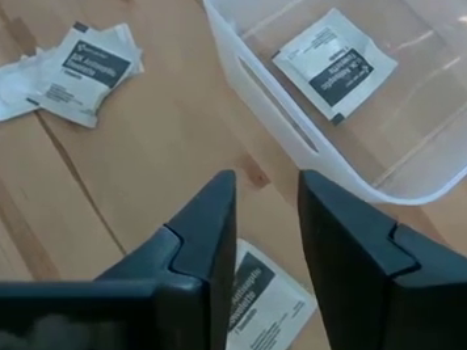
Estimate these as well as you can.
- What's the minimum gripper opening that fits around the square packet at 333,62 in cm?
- 5.6 cm
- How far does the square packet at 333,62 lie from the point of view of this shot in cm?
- 25.5 cm
